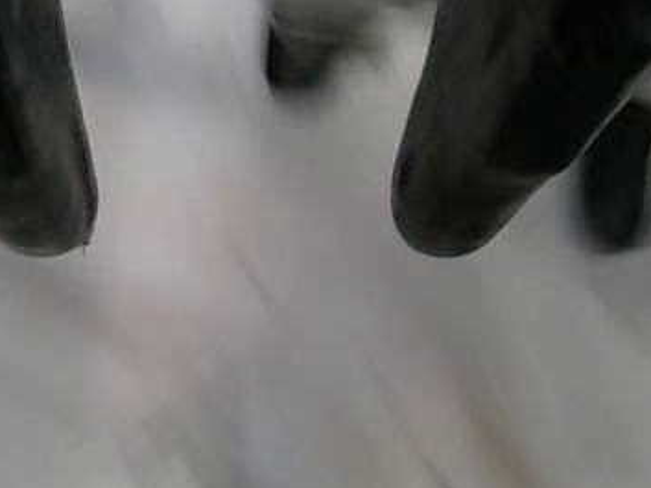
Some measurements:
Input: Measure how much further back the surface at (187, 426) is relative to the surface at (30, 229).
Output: 51.6 centimetres
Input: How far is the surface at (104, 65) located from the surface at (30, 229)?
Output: 56.0 centimetres
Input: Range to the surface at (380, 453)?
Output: 61.9 centimetres
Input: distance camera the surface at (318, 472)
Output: 61.3 centimetres
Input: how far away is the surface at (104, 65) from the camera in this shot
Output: 60.8 centimetres
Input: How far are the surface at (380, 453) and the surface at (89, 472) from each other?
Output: 24.6 centimetres
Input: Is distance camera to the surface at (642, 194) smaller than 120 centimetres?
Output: Yes
